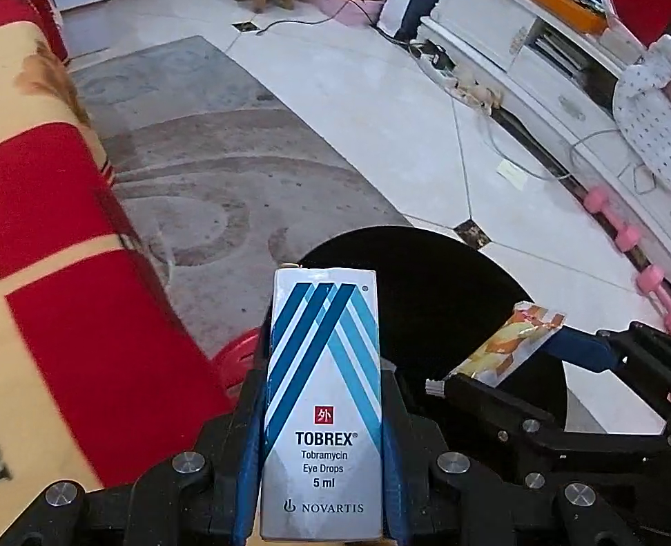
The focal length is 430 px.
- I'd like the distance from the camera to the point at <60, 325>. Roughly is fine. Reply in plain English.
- Depth: 18cm.
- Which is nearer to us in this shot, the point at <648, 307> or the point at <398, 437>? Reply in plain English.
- The point at <398, 437>.
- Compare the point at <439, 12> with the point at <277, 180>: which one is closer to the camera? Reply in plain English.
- The point at <277, 180> is closer to the camera.
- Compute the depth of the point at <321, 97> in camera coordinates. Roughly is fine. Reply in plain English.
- 119cm from the camera.
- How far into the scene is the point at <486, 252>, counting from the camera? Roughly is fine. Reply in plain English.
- 100cm or so.
